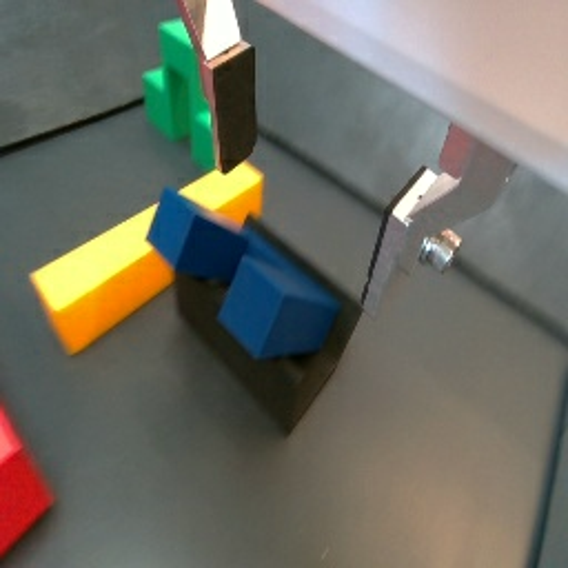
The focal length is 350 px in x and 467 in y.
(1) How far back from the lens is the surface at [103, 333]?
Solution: Approximately 266 mm.
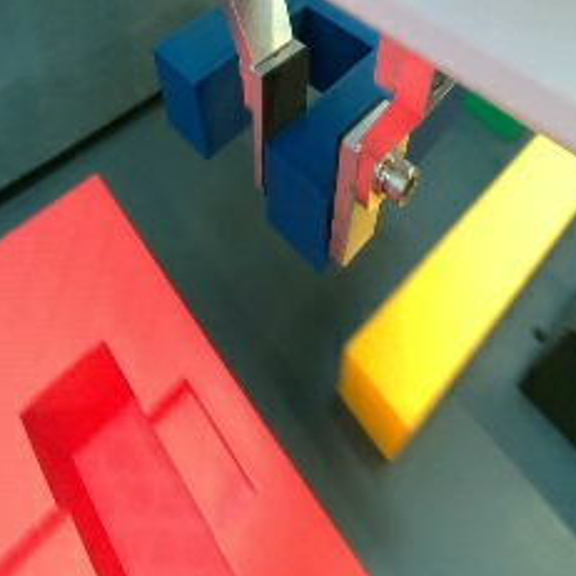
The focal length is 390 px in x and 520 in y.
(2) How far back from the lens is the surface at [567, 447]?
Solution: Approximately 194 mm.
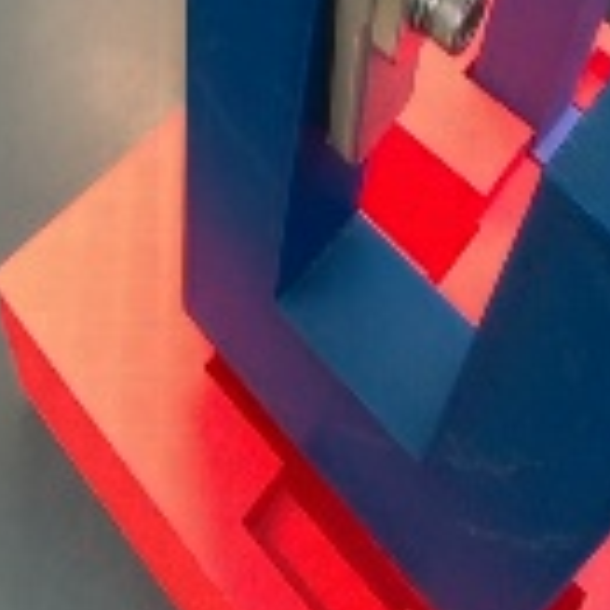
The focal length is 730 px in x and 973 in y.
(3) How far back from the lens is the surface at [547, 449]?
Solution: Approximately 126 mm.
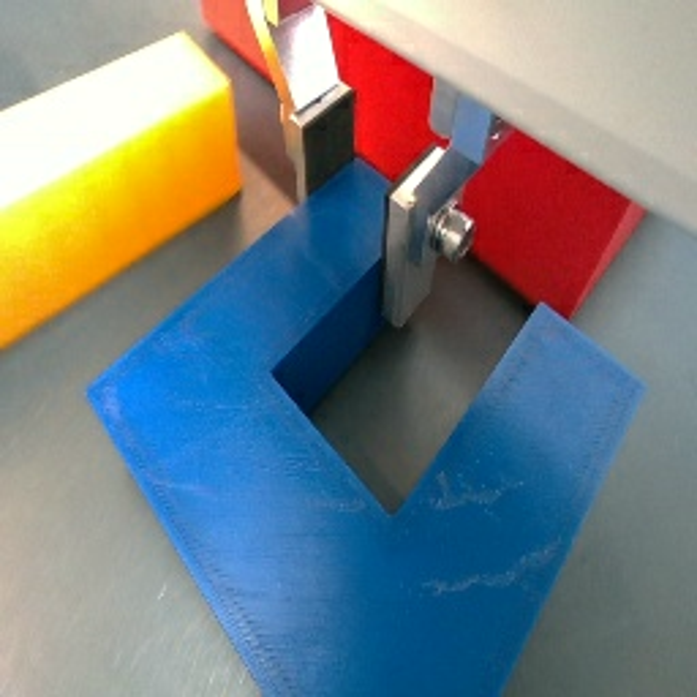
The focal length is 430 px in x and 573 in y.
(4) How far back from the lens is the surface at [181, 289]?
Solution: Approximately 159 mm.
